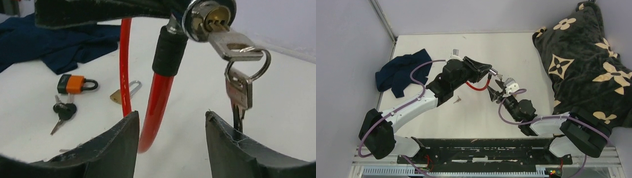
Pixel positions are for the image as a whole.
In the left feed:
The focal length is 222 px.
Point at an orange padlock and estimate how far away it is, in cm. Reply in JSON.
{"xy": [76, 84], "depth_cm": 43.0}
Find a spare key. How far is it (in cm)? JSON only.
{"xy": [238, 92], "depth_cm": 10.5}
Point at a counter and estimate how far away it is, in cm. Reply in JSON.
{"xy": [311, 106], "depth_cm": 42.8}
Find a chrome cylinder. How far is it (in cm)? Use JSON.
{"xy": [209, 12], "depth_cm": 9.0}
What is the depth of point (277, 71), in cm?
51.4
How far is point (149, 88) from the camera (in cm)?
45.7
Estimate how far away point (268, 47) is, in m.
0.590
